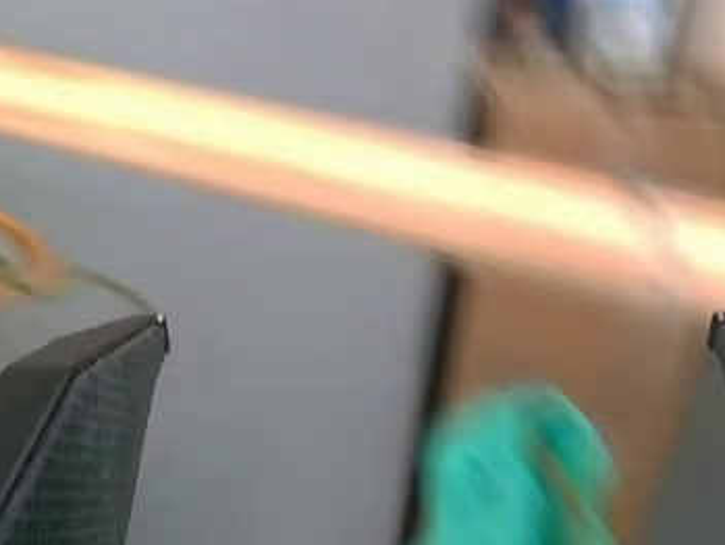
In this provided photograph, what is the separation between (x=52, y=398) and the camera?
0.074 meters

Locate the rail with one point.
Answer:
[325, 179]

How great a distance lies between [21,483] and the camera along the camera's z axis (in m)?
0.066

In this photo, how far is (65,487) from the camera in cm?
7.4

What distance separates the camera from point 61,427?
0.240 feet

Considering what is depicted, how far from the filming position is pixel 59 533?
7.3 centimetres
